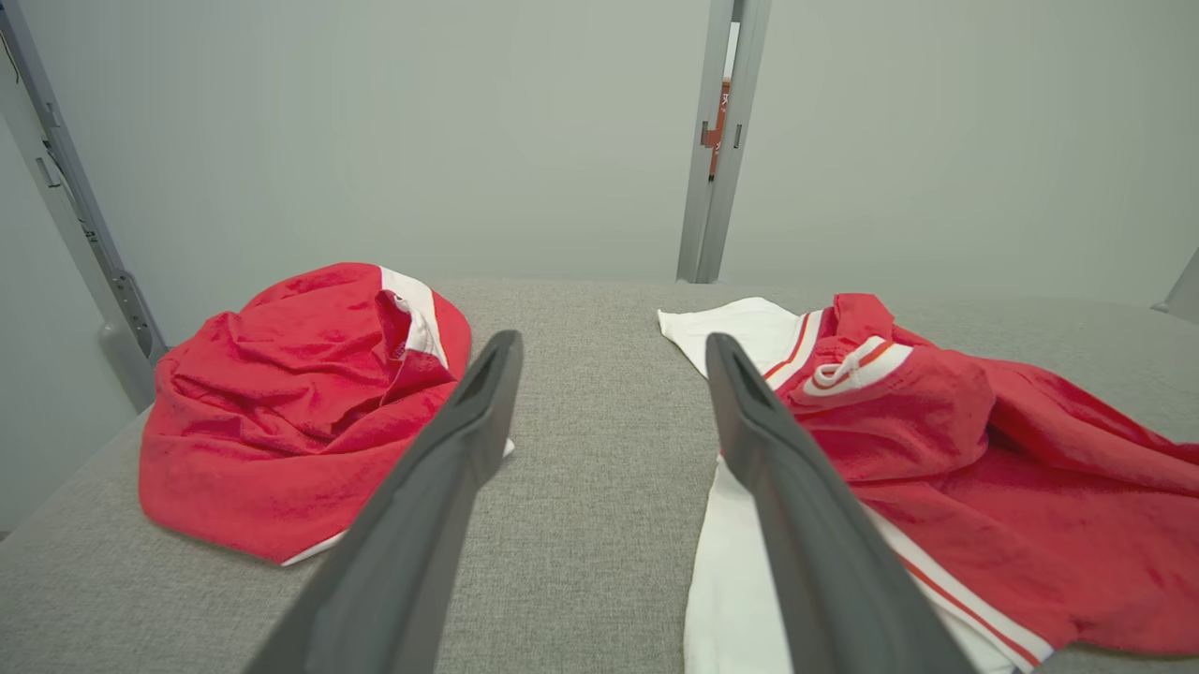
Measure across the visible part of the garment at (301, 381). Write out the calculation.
Actual size ≈ 21.9 cm
Opposite edges: (185, 533), (388, 270)
Apparent size = √((388 - 185)² + (533 - 270)²) = 332 px
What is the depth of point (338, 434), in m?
0.239
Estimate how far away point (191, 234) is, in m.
0.737
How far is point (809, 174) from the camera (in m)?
0.722
